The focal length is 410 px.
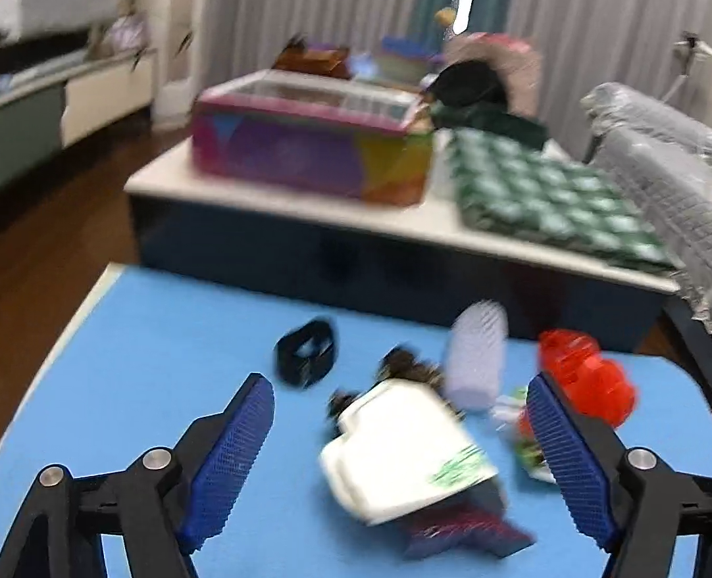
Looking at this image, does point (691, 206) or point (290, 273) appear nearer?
point (290, 273)

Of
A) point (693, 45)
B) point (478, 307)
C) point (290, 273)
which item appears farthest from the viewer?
point (693, 45)

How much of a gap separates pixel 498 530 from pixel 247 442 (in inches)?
6.99

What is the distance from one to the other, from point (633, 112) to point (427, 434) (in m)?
1.756

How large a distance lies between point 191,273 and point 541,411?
38.1 cm

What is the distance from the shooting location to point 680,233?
86.4 cm

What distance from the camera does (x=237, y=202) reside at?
1.148 feet

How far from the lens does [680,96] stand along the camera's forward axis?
150.2cm

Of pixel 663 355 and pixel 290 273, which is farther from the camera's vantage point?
pixel 663 355

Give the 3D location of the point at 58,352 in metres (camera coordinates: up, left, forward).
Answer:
(-0.061, 0.275, 0.296)

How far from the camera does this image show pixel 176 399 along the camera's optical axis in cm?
29.3

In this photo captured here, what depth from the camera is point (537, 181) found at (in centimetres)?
46.3

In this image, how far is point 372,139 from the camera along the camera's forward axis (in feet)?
1.087

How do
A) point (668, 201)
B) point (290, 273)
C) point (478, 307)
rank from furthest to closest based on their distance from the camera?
point (668, 201), point (290, 273), point (478, 307)

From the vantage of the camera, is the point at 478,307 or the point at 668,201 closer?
the point at 478,307

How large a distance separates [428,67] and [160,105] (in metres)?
1.409

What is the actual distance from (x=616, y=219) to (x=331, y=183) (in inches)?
12.90

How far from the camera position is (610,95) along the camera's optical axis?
1.325 metres

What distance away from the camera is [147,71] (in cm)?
135.6

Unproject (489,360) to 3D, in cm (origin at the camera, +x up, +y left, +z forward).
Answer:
(-5.9, -10.8, 31.4)

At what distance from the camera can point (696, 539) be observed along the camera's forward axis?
8.02 inches

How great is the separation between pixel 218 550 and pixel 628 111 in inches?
73.58

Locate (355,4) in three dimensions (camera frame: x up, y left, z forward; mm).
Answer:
(1415, 46, 1664)
